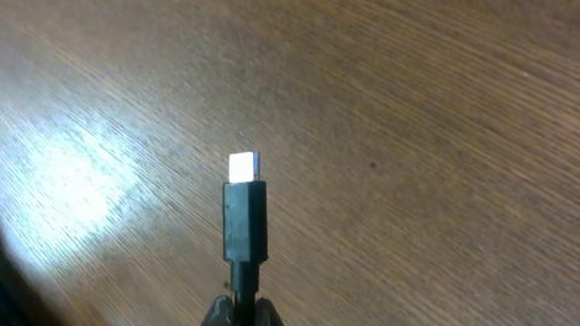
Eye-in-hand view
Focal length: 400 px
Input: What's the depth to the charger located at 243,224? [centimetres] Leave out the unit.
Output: 9.0
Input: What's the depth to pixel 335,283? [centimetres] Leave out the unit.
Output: 18.0
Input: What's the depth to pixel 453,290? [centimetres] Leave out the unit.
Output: 16.5
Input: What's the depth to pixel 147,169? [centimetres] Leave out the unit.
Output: 22.0
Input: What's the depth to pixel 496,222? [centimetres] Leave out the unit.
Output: 16.3
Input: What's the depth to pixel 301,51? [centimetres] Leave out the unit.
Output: 19.8
